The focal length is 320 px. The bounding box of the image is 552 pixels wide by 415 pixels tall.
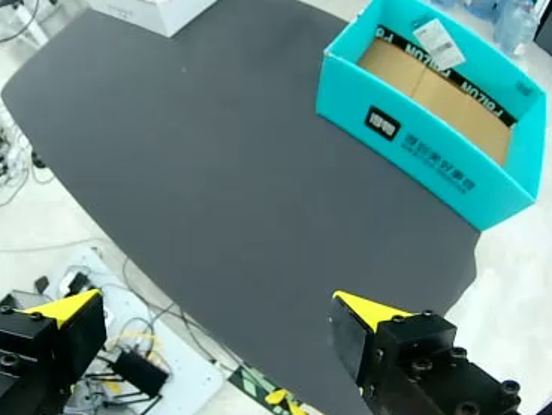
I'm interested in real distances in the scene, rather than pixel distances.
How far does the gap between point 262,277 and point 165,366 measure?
798 millimetres

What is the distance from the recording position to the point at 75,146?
21.72 inches

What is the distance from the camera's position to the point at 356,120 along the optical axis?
1.691 ft

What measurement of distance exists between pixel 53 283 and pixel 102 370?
437 mm

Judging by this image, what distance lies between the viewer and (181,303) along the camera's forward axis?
0.466 meters

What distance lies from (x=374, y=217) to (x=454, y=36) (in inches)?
16.14

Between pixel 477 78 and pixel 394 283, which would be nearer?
pixel 394 283

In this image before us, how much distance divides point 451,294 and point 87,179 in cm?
69.7

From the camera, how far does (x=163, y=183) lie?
0.528 meters

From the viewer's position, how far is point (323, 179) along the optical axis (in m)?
0.534

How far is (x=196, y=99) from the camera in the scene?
58.6cm

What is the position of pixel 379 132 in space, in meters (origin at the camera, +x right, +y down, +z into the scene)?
(0.176, -0.121, 0.501)

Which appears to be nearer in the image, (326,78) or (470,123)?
(326,78)

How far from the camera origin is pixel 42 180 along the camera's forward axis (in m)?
1.351

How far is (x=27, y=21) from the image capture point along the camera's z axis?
1.092 metres

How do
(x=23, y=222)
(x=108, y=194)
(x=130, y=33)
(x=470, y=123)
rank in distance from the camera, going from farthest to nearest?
(x=23, y=222) > (x=130, y=33) > (x=470, y=123) > (x=108, y=194)

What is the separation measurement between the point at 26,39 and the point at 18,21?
500 millimetres

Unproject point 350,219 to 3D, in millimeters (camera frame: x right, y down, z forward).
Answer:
(124, 20, 513)

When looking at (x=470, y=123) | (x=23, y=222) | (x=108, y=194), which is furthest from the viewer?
(x=23, y=222)

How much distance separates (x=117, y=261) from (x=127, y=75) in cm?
88.2

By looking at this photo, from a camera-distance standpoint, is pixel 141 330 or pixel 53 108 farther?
pixel 141 330

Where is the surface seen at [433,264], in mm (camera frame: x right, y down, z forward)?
(272, 99, 490)

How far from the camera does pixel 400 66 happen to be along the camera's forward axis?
61.4cm
